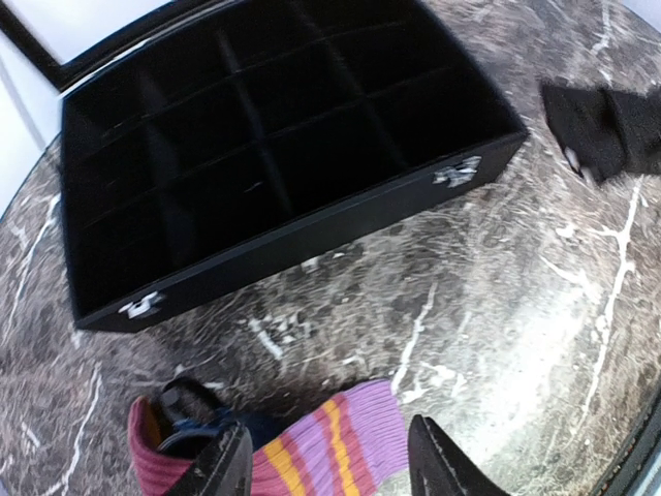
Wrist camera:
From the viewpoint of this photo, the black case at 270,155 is 0.25m away.
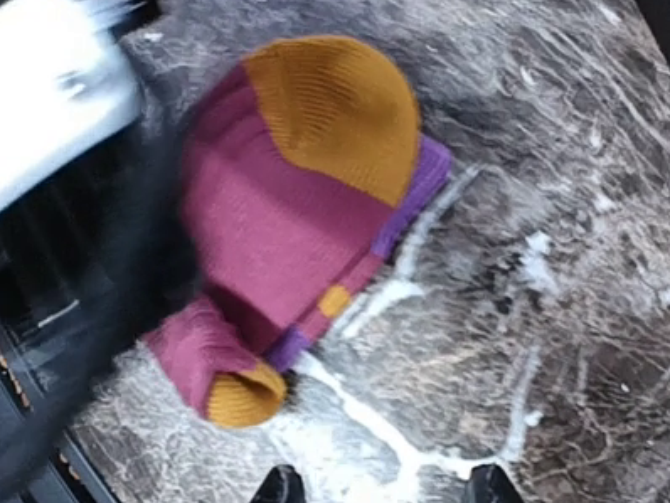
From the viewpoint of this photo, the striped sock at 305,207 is 0.18m away.
